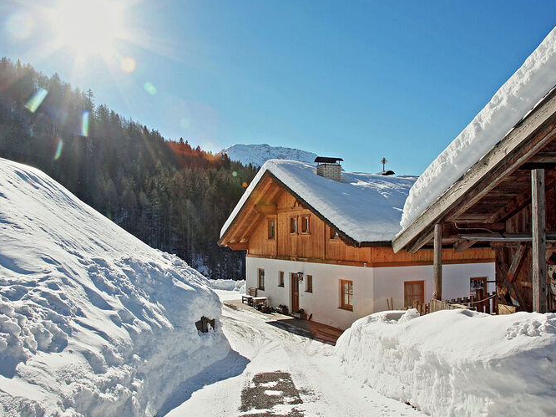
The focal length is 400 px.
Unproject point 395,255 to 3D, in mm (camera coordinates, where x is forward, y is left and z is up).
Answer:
(13439, -3995, -1595)

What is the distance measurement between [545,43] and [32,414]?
760 cm

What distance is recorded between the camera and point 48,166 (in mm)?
79693

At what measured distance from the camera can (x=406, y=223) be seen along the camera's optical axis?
944 centimetres

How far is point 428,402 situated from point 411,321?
172 centimetres

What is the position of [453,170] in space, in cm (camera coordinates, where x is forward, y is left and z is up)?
(752, -334, 73)

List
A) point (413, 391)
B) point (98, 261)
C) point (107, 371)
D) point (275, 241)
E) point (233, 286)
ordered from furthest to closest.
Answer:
point (233, 286)
point (275, 241)
point (98, 261)
point (413, 391)
point (107, 371)

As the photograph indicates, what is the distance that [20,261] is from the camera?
6.19 meters

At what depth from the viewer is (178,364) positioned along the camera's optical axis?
26.5 ft

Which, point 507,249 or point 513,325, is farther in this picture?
point 507,249

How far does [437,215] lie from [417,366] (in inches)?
126

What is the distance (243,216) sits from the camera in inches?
787

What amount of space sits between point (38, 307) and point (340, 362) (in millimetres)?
6918

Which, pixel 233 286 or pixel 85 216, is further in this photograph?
pixel 233 286

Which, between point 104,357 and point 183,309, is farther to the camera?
point 183,309

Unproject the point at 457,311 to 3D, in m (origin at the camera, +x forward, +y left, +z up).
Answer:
(7.18, -3.28, -1.87)

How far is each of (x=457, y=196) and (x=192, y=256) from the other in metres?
55.2

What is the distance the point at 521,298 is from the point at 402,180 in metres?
13.7

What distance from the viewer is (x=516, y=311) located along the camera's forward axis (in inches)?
314

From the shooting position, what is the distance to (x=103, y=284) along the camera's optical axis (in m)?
7.60

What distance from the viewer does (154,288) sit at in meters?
9.40

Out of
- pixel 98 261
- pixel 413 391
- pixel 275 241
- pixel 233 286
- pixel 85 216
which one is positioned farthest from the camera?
pixel 233 286

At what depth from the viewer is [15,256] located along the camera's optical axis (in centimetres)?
622
